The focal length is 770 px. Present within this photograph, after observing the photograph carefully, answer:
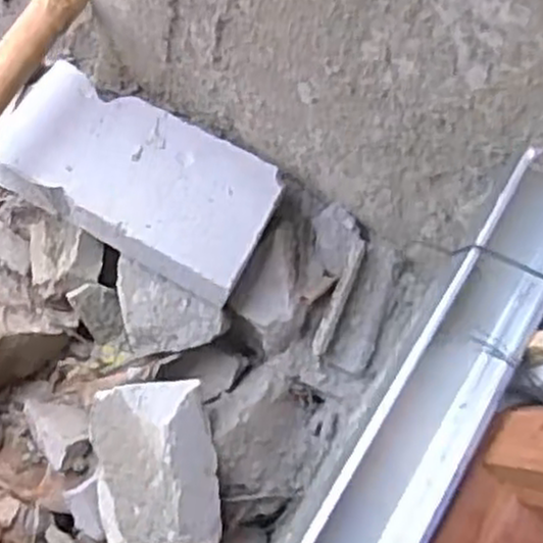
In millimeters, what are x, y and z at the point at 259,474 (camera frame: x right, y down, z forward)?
(-22, 255, 1046)

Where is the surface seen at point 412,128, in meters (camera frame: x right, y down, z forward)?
(0.145, -0.153, 0.827)

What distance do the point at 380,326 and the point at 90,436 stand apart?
0.425m

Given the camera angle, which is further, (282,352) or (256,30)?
(282,352)

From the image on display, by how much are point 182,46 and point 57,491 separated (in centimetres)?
62.7

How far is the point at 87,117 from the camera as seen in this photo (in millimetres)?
1059

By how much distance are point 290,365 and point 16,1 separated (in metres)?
0.708

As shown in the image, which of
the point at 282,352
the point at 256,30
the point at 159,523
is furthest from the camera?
the point at 282,352

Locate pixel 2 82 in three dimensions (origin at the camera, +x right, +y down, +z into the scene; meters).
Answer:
(-0.332, -0.233, 0.889)

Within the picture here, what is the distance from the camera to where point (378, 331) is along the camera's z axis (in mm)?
1102

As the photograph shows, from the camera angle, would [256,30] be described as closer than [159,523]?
Yes

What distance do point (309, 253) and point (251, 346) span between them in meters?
0.166

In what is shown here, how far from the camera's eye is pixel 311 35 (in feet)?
2.521

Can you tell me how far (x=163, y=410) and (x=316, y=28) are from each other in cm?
50.7

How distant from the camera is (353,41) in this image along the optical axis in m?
0.745

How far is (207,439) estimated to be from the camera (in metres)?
0.994

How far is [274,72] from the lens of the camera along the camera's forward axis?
0.884 meters

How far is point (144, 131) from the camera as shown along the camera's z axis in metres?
1.059

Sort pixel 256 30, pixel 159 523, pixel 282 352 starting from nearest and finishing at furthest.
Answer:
1. pixel 256 30
2. pixel 159 523
3. pixel 282 352

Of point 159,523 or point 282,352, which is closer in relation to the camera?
point 159,523

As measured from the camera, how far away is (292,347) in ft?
3.626

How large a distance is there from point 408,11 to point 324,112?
0.248 meters

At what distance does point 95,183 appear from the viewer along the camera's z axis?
1.018 metres
